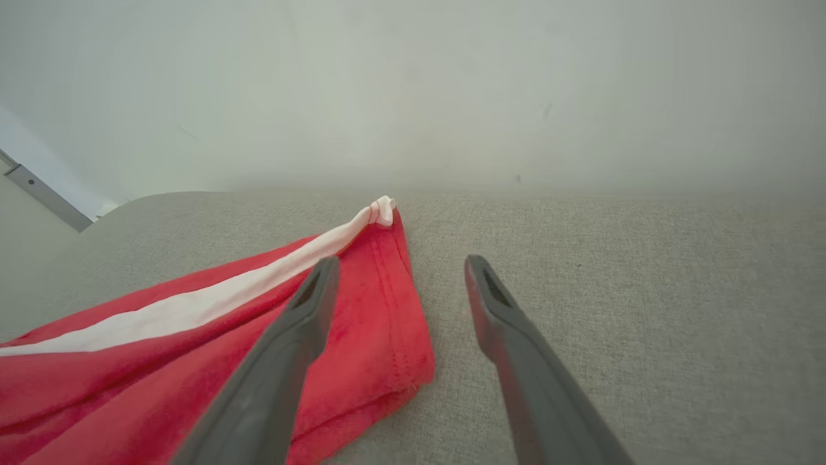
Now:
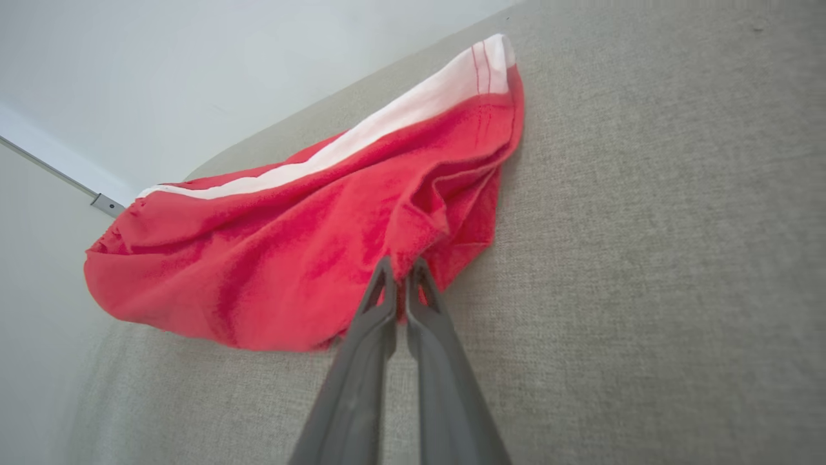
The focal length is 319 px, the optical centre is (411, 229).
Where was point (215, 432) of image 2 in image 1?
out of view
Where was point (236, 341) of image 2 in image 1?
out of view
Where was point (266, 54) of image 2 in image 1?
[244, 94]
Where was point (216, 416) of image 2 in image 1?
out of view
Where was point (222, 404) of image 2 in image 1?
out of view
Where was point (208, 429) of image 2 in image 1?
out of view
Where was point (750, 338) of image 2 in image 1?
out of view
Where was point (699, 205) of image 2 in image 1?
out of view
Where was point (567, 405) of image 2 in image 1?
out of view
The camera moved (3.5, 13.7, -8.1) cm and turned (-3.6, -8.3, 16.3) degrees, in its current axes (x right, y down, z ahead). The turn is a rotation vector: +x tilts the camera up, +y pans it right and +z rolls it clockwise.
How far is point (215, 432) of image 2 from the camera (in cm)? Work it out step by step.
Match in image 1: out of view, so can't triangulate
Depth by eye ≈ 14.1 cm
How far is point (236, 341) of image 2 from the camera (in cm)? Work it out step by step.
Match in image 1: out of view, so can't triangulate
Depth by eye ≈ 15.3 cm
